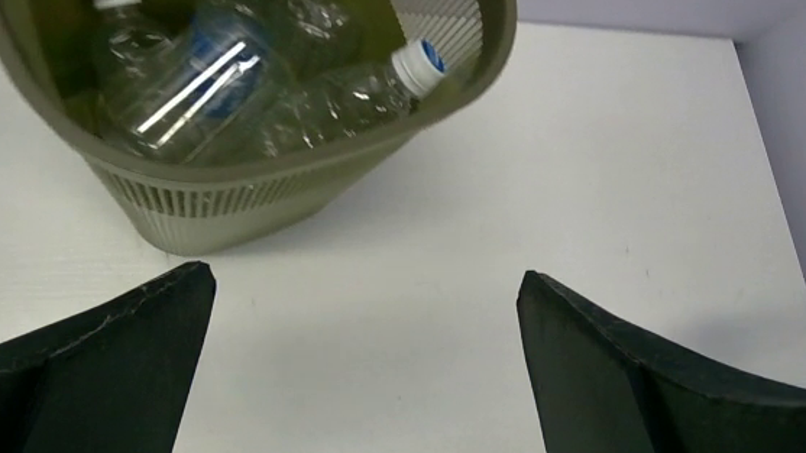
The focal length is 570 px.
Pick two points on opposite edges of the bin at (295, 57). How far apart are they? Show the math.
Physical span ≈ 22.4 cm
Opposite edges: (0, 57), (505, 57)
Apparent span = 505 - 0 = 505 px
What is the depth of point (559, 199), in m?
0.654
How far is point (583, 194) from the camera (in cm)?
66.7
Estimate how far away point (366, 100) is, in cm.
37.8
